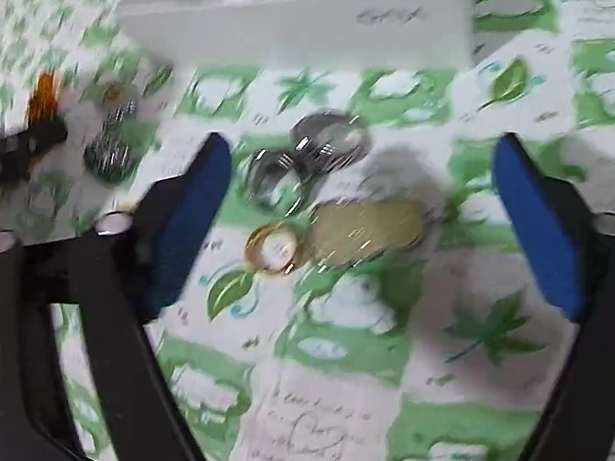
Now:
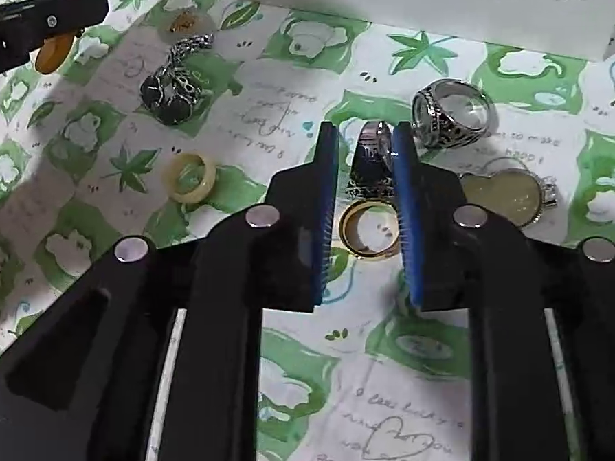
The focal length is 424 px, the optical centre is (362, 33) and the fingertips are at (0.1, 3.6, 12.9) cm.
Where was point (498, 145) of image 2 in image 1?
[372, 164]
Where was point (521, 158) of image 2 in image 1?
[392, 173]
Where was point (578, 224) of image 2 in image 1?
[453, 227]
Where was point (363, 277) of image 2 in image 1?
[267, 292]
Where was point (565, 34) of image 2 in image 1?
[429, 50]
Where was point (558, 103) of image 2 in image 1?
[428, 116]
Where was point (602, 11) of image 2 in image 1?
[450, 25]
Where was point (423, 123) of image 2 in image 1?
[302, 154]
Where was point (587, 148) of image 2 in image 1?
[457, 154]
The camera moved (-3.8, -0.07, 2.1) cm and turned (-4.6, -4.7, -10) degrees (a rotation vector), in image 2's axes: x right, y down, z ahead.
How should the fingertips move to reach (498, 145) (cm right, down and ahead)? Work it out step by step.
In image 1: (372, 164)
Lens distortion: too large to triangulate
Estimated depth: about 13.7 cm
Right of the camera: about 4.7 cm
Down from the camera: about 3.9 cm
Offset = (right, down, depth) - fingertips = (4.7, 3.9, 13.7) - (0.1, 3.6, 12.9) = (4.6, 0.3, 0.8) cm
Between the fingers? maybe
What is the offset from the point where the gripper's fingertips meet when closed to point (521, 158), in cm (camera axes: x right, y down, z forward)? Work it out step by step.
In image 1: (392, 173)
Lens distortion: too large to triangulate
Estimated depth: about 13.2 cm
Right of the camera: about 5.4 cm
Down from the camera: about 4.2 cm
Offset = (right, down, depth) - fingertips = (5.4, 4.2, 13.2) - (0.1, 3.6, 12.9) = (5.3, 0.6, 0.3) cm
Between the fingers? no
